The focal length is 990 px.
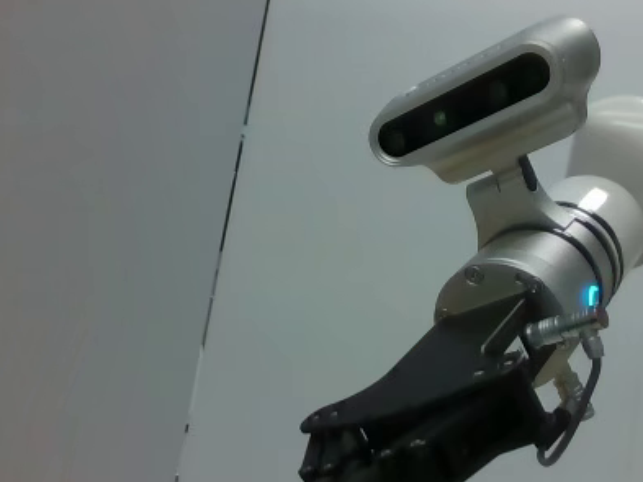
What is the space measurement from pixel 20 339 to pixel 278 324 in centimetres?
30.4

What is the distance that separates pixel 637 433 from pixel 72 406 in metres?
0.446

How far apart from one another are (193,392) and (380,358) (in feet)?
0.583

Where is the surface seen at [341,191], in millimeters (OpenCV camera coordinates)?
(18, -45, 924)

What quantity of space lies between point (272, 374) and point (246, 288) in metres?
0.086

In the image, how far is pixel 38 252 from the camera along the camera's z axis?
0.660 metres

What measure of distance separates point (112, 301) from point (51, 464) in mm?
132

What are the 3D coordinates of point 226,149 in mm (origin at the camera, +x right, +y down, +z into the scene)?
(-88, -85, 928)

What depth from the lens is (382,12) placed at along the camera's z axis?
0.959m

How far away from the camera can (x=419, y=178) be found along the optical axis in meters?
0.906

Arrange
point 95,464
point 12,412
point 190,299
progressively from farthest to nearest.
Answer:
point 190,299
point 95,464
point 12,412

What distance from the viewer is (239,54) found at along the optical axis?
934 mm

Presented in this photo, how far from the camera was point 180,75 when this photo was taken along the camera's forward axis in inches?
32.60

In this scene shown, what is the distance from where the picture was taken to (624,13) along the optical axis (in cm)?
89.9

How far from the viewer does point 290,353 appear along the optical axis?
0.898 m

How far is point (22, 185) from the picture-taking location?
635 mm

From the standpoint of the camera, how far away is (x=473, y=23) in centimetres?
93.2

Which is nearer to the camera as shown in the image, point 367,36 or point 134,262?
point 134,262

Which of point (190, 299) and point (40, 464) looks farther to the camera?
point (190, 299)

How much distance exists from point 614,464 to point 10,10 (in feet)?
1.857

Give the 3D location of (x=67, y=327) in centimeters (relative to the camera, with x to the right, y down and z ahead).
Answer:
(-18.0, 6.2, 70.1)

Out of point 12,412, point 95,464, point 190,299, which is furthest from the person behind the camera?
point 190,299
